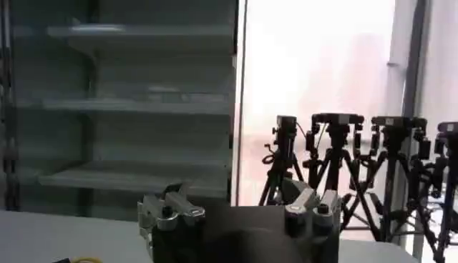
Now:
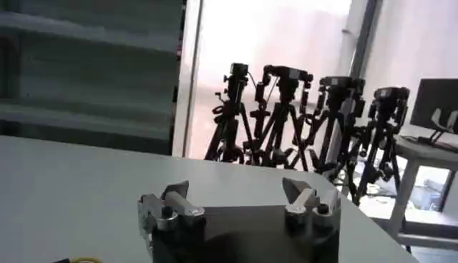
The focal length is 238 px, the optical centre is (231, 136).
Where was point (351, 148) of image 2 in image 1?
[421, 191]
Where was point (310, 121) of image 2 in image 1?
[366, 163]
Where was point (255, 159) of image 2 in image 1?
hidden
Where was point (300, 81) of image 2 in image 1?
[350, 125]
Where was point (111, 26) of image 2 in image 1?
[166, 92]
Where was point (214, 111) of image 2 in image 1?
[264, 162]
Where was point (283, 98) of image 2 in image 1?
[335, 144]
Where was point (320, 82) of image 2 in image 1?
[372, 121]
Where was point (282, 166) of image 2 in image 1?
[342, 214]
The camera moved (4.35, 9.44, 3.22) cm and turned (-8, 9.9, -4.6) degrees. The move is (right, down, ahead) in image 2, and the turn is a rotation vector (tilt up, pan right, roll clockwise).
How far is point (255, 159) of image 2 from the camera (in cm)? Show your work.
Match in image 1: hidden, so can't triangulate
Depth by eye ≈ 121.4 cm
